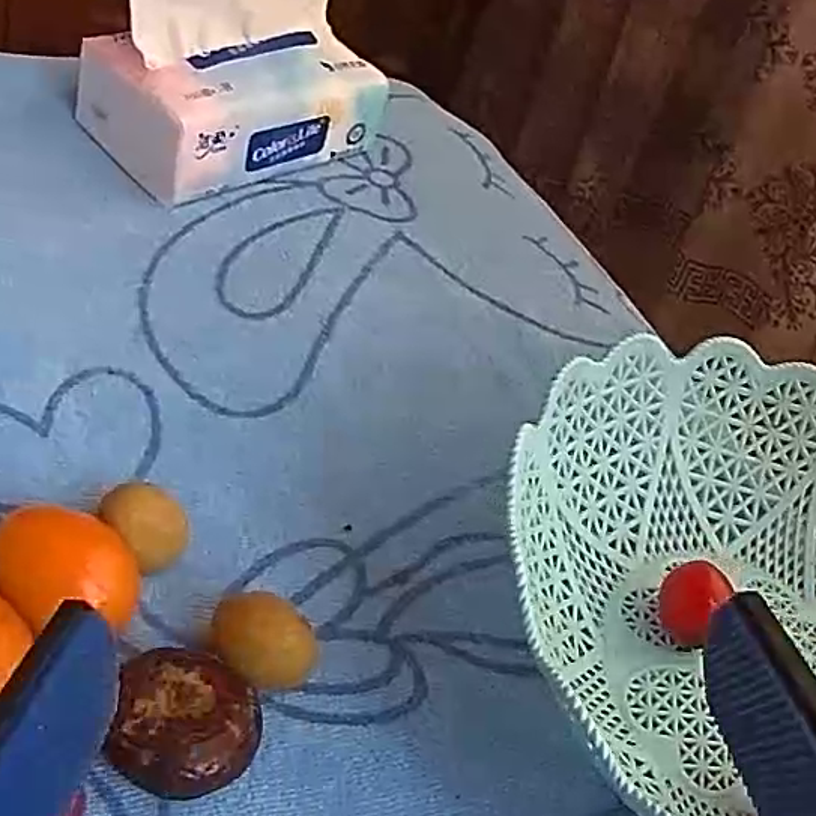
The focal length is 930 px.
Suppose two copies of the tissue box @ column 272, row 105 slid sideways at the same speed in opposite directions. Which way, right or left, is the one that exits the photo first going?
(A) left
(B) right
A
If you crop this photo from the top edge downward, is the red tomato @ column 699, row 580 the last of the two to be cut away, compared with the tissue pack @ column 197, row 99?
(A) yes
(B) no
A
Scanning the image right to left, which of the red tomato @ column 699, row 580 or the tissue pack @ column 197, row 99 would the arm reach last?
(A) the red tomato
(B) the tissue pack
B
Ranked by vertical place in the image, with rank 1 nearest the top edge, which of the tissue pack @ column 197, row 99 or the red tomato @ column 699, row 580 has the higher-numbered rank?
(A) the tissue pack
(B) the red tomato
B
